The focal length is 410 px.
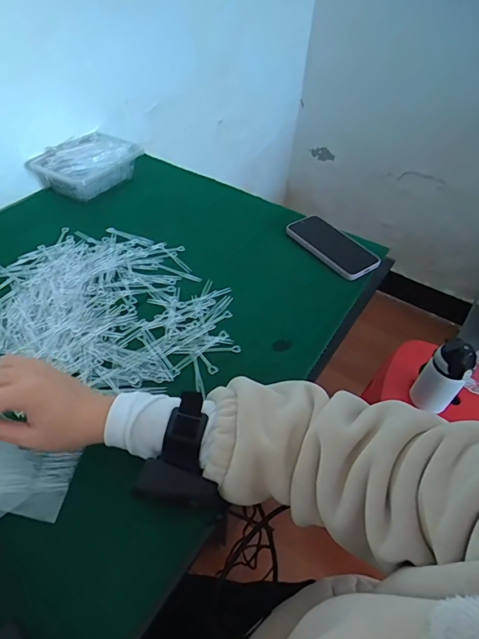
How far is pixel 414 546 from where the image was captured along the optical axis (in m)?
0.289

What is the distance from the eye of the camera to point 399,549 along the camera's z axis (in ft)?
0.969

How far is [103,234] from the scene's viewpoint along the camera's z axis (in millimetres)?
675

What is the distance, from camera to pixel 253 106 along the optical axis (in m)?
1.133

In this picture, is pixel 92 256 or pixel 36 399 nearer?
pixel 36 399

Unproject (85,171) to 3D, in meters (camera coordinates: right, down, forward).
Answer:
(-0.262, -0.253, 0.696)

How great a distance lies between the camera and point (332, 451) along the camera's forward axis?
0.339 meters

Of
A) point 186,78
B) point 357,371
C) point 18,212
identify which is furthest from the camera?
point 357,371

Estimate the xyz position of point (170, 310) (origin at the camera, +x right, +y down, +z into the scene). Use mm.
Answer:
(-95, -13, 562)

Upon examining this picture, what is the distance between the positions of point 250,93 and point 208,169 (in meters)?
0.243

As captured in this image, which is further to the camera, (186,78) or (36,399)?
(186,78)

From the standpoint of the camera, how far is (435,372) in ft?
2.498

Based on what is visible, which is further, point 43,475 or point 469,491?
point 43,475

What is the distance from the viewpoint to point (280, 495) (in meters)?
0.376

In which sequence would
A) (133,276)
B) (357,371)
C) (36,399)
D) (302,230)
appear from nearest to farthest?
(36,399) < (133,276) < (302,230) < (357,371)

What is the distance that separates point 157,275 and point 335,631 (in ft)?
1.564

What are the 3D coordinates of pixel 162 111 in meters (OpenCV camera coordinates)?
(-0.206, -0.559, 1.095)

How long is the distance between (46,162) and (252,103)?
0.645 metres

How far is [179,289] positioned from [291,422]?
11.43 inches

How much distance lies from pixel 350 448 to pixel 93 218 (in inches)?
26.38

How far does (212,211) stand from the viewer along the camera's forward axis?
0.742m

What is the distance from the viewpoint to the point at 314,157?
154.0cm

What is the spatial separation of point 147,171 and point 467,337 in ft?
3.449
